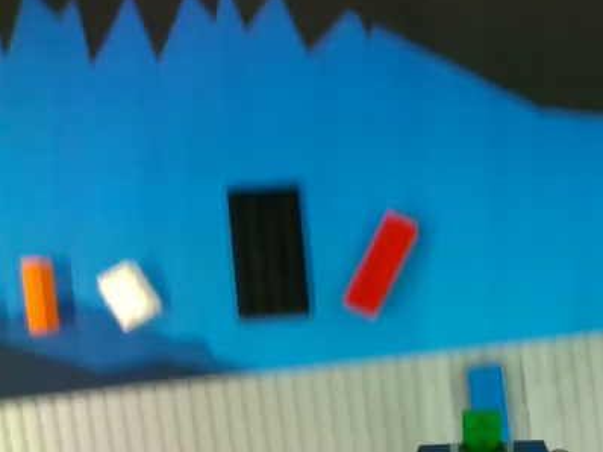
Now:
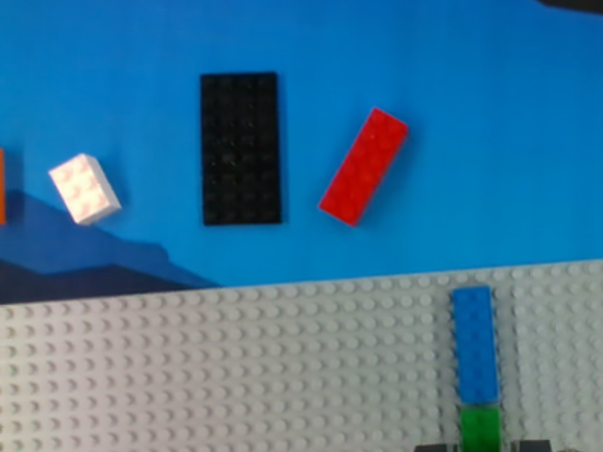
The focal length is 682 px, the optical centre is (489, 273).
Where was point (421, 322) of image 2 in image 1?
[440, 398]
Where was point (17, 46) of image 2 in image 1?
[56, 164]
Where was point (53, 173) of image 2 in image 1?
[102, 283]
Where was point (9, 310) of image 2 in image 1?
[69, 405]
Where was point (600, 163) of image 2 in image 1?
[596, 246]
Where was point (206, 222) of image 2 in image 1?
[242, 316]
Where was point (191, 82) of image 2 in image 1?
[219, 195]
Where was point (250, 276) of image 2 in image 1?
[284, 364]
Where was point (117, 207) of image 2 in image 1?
[160, 308]
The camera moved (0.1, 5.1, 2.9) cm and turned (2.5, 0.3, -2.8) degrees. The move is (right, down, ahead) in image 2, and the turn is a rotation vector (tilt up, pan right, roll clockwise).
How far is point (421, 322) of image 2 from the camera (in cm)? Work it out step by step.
Same point in image 1: (440, 398)
Lens distortion: small
Without the rotation = (440, 398) rotated by (-2.5, -0.3, 2.8) degrees = (429, 426)
Parallax in y = 426 − 322 = 104 px
Pixels from centre = 426 − 273 = 153 px
Depth = (focal length × move down − pixels from centre × move ahead) ÷ parallax = (682 × 5.1 − 153 × 2.9) ÷ 104 = (3478.2 − 443.7) ÷ 104 = 3034.5 ÷ 104 = 29.2 cm
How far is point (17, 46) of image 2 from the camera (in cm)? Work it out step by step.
Same point in image 1: (56, 164)
Lens distortion: small
Without the rotation = (56, 164) rotated by (-2.5, -0.3, 2.8) degrees = (59, 173)
Parallax in y = 173 − 46 = 127 px
Pixels from centre = 173 − 273 = -100 px
Depth = (focal length × move down − pixels from centre × move ahead) ÷ parallax = (682 × 5.1 − (-100) × 2.9) ÷ 127 = (3478.2 − (-290)) ÷ 127 = 3768.2 ÷ 127 = 29.7 cm
